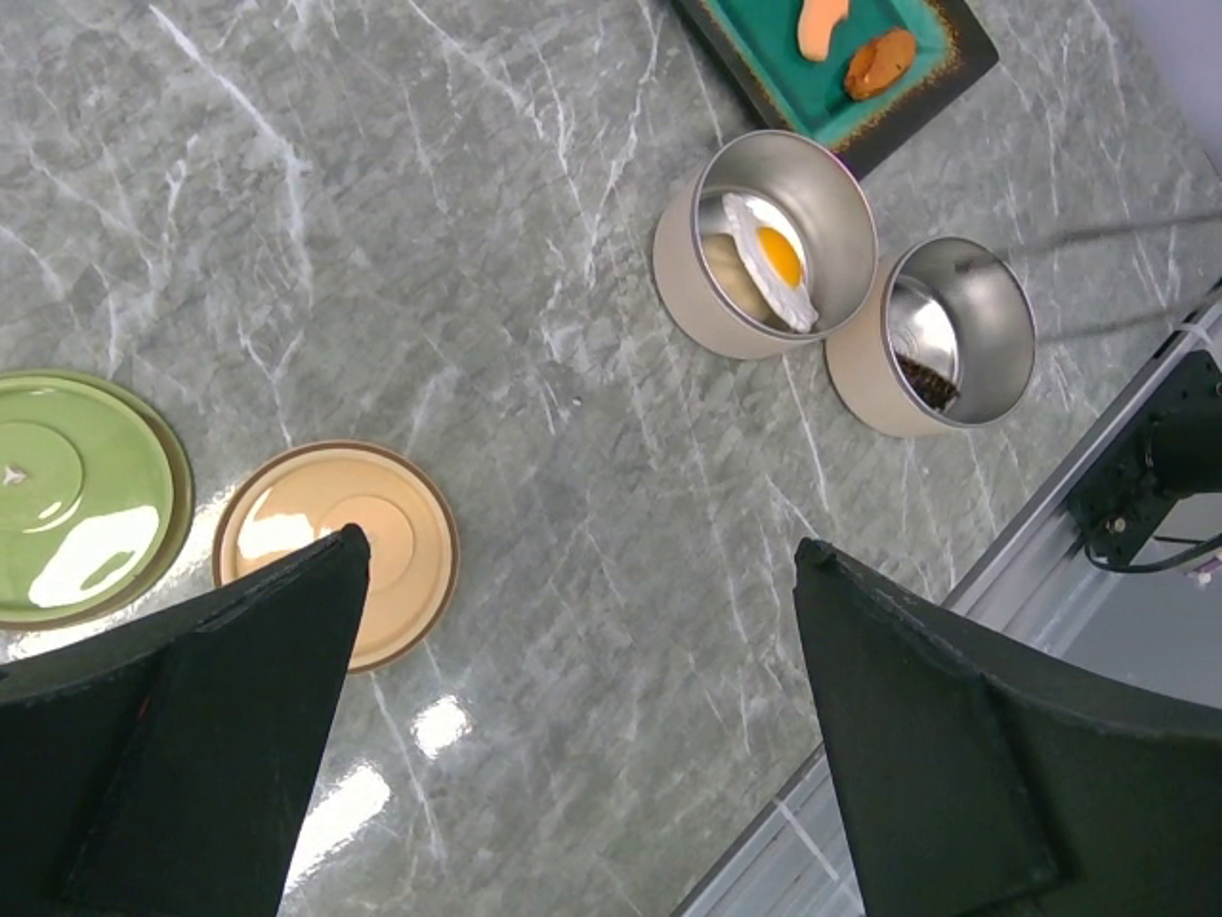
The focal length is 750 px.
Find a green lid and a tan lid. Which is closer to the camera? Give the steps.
Green lid: pixel (86, 482), depth ≈ 32.6 cm
Tan lid: pixel (316, 488), depth ≈ 36.0 cm
Compare the depths: 32.6 < 36.0
Closer to the camera: green lid
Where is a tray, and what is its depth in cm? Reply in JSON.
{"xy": [795, 94], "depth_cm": 47.3}
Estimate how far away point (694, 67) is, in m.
0.462
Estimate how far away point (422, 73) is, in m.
0.404
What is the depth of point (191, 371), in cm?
35.4
